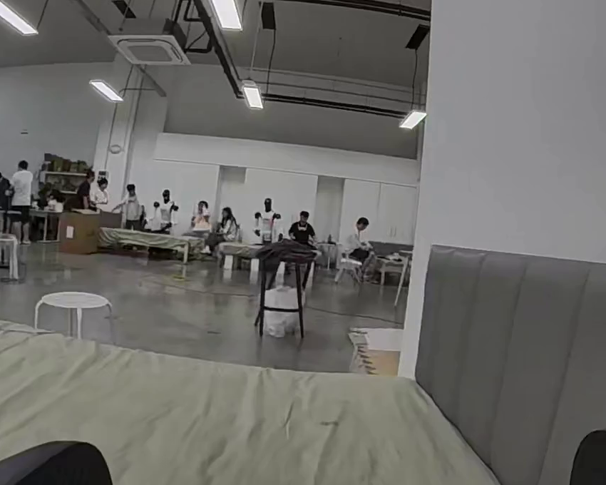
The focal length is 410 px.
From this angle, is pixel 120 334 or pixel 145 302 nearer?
pixel 120 334

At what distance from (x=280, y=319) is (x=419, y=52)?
21.806 feet

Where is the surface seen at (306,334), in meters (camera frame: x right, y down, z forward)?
(0.028, 0.798, 3.453)

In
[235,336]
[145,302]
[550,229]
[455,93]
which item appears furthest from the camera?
[145,302]

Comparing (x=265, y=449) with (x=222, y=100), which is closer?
(x=265, y=449)

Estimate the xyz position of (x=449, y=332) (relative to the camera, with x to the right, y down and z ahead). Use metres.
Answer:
(0.327, 0.204, 0.856)

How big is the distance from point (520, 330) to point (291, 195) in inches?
275.29

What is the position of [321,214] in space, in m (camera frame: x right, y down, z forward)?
(0.342, -0.515, 7.389)

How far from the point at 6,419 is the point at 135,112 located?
8.096 meters

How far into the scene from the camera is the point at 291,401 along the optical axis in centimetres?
86.7

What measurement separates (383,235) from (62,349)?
671.8 cm

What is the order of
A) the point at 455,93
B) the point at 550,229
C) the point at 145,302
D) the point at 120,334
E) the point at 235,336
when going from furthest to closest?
the point at 145,302 → the point at 235,336 → the point at 120,334 → the point at 455,93 → the point at 550,229

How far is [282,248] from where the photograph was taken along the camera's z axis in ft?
10.500

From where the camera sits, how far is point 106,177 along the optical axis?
7428 millimetres

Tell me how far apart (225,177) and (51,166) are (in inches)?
148.68

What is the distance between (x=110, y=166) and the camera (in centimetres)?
745.7

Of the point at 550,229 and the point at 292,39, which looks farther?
the point at 292,39

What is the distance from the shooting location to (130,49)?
17.369 ft

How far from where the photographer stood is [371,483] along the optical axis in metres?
0.554

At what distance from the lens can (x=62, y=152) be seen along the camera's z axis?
24.219ft

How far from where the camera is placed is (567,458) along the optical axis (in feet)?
1.282

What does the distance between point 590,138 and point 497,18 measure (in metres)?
0.558

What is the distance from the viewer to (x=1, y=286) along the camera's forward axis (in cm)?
344.8
